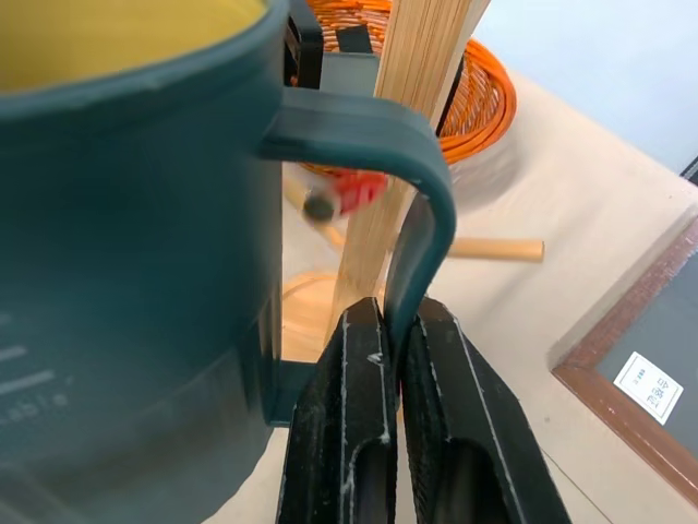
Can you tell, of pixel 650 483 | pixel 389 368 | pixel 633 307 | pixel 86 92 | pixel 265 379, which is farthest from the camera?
pixel 633 307

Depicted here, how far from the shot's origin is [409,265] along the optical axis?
0.072 m

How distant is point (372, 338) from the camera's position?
0.073 meters

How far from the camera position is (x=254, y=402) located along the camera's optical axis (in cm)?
9.6

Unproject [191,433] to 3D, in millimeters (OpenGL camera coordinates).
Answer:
(-29, -33, -82)

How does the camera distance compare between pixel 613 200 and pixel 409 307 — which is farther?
pixel 613 200

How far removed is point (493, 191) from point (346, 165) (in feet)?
1.194

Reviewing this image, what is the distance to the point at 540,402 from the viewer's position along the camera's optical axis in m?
0.281

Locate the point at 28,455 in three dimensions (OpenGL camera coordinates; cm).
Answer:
(-5.0, -3.1, -6.8)

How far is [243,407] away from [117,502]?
0.096 feet

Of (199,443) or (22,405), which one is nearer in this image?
(22,405)

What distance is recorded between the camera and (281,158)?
0.063 m

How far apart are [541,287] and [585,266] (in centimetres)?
5.2

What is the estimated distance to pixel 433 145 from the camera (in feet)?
0.223

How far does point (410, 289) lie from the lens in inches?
2.87

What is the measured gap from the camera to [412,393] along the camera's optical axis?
0.073 meters

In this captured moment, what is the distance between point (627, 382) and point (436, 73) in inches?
10.65

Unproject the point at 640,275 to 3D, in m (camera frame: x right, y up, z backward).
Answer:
(0.250, -0.012, -0.357)

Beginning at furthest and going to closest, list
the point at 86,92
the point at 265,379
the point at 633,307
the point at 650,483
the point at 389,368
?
the point at 633,307 → the point at 650,483 → the point at 265,379 → the point at 389,368 → the point at 86,92

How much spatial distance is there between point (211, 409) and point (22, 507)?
3.7 centimetres

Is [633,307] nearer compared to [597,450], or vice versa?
[597,450]

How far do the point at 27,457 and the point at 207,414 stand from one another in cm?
2.8

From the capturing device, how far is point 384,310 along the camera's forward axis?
0.083m
